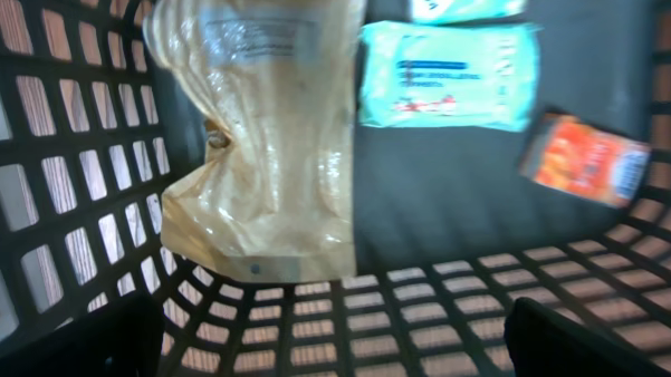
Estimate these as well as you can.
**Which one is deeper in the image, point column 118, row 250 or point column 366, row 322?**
point column 366, row 322

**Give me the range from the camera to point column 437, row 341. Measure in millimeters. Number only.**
212

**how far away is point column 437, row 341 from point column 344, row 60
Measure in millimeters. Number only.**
189

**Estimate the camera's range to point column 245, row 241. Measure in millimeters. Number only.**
245

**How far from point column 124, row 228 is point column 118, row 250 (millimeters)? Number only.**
14

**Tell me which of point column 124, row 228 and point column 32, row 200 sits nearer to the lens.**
point column 32, row 200

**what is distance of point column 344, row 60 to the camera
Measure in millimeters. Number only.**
250

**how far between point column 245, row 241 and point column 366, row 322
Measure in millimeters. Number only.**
96

